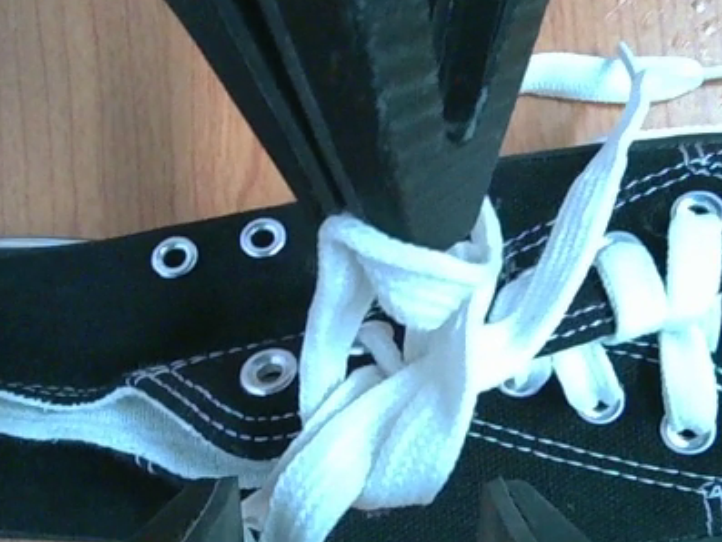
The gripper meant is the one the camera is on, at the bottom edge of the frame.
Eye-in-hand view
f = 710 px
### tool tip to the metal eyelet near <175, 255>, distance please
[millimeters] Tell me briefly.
It's 66 millimeters.

